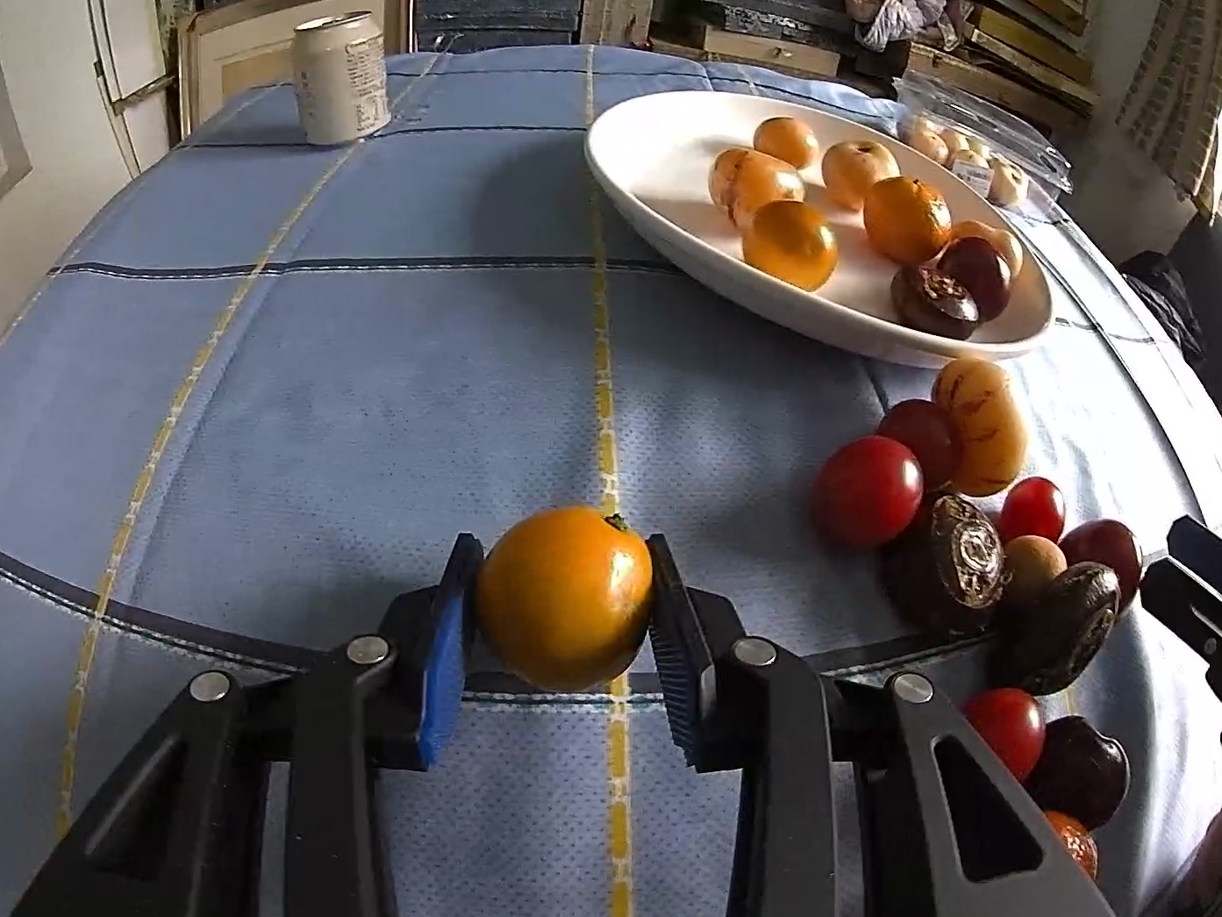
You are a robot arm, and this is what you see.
Question: Which item is narrower across in real life, the drink can @ column 339, row 54 or the orange @ column 568, row 581?
Answer: the orange

Question: Horizontally speaking, does the drink can @ column 339, row 54 need to move left or right to be in the middle of the image?
Answer: right

Question: Going from the white bowl @ column 650, row 149 to the drink can @ column 339, row 54, what are the camera-frame left/right, up/down and forward/back distances? In centimetres, please.
Answer: 19 cm left, then 8 cm up, then 1 cm back

Question: So to get the drink can @ column 339, row 54 to the orange @ column 568, row 581, are we moving it closer to the camera or farther from the camera?
Answer: closer

Question: In this photo, which way must the orange @ column 568, row 581 travel vertically to reach the white bowl @ column 650, row 149: up or down?
Answer: up

Question: Taking the drink can @ column 339, row 54 as reference, does the orange @ column 568, row 581 lie to the right or left of it in the picture?
Answer: right

